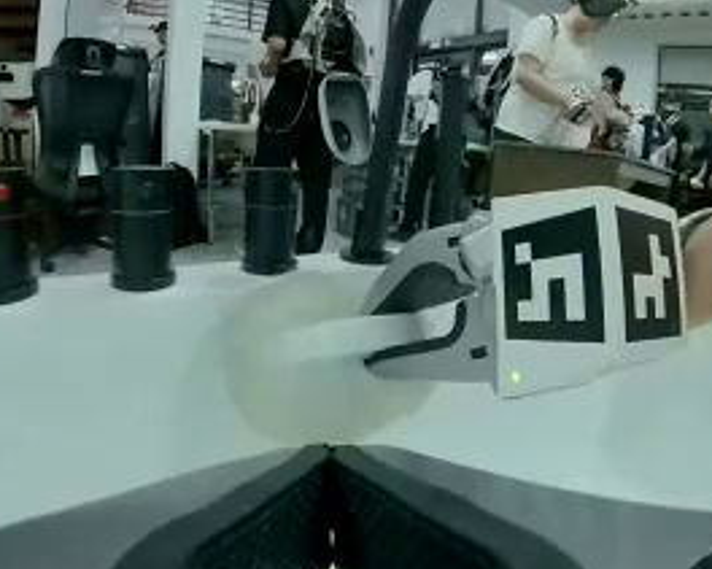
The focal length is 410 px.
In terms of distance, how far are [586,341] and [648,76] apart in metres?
6.34

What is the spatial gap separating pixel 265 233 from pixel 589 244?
23.5 centimetres

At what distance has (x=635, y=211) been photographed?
143mm

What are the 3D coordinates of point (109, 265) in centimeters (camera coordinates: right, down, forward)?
(-125.9, -8.1, 187.2)

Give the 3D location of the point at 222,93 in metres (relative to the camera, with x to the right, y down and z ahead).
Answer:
(-0.977, -1.410, 2.703)

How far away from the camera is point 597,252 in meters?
0.14

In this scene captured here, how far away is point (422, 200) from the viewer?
2.92 m

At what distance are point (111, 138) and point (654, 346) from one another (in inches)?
88.43

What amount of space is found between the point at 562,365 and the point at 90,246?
253.1 cm

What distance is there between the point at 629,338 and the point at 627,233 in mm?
39

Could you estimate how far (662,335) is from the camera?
14.2 centimetres

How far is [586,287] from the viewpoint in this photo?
0.14 meters

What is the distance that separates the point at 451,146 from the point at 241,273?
9.93 inches

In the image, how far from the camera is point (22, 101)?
232.1cm

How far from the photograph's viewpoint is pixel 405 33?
1.024 ft

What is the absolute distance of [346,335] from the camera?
10.63 inches

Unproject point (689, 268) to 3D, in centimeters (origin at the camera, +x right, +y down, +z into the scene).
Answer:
(16.9, -0.5, 17.7)

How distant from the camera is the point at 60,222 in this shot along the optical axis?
190.6 cm
